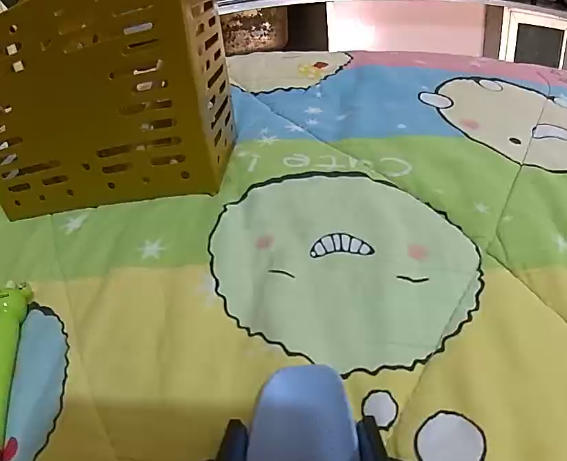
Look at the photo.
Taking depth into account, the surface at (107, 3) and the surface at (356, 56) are 25.9 cm apart.
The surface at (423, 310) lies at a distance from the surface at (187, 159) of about 13.8 cm.
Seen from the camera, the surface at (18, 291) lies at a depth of 16.5 cm.
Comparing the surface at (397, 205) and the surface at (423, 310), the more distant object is the surface at (397, 205).
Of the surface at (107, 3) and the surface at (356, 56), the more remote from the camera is the surface at (356, 56).
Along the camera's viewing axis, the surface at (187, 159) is 21.5 cm out.
